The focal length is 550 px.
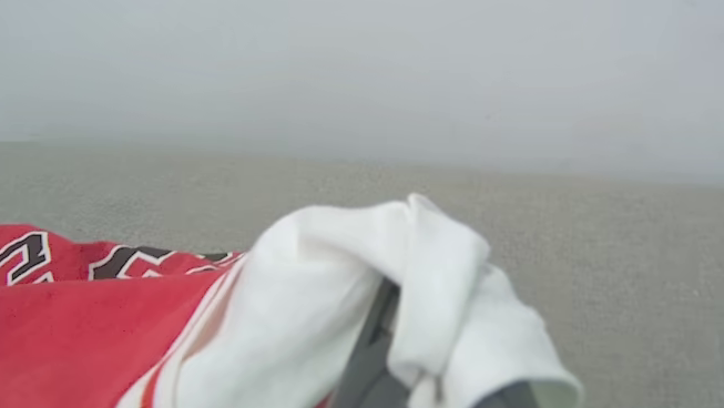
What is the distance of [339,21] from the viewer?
0.574 meters

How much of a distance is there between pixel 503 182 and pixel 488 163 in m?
0.186

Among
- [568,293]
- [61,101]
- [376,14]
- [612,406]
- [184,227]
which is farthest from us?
[61,101]

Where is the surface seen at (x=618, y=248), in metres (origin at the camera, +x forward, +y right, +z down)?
(0.352, 0.175, 0.030)

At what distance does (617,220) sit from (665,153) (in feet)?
0.754

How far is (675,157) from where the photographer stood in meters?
0.546

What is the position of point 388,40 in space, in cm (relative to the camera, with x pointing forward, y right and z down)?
(57.0, 2.9, -17.0)

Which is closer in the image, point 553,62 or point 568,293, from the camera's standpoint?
point 568,293

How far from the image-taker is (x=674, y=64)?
492 mm

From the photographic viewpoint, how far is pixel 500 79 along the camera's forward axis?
1.828 feet

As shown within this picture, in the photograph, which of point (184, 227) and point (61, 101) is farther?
point (61, 101)

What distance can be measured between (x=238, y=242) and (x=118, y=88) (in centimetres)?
41.9

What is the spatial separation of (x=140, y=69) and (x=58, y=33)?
106 millimetres

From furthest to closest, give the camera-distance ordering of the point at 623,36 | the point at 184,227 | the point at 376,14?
the point at 376,14 > the point at 623,36 > the point at 184,227

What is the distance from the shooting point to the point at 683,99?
0.508 m

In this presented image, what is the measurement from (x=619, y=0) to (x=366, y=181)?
0.935ft

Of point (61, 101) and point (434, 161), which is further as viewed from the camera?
point (61, 101)

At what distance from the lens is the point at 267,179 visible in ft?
1.576

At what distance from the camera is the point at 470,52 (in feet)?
1.804

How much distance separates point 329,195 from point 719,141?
40.5 cm

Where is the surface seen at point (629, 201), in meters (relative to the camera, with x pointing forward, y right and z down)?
(0.396, 0.205, -0.003)

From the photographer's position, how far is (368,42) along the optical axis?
1.899 feet

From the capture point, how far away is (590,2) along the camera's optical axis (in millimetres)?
486
